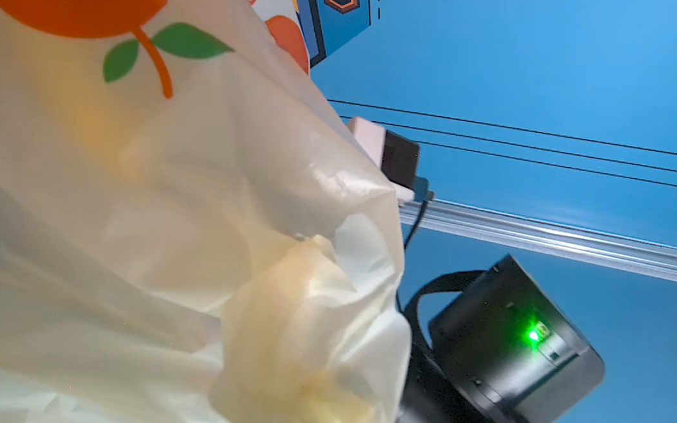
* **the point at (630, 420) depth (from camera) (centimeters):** 72.3
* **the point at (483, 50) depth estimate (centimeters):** 52.3
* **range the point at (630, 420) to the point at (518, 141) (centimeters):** 49.4
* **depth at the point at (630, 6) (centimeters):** 43.0
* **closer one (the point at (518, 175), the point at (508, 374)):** point at (508, 374)
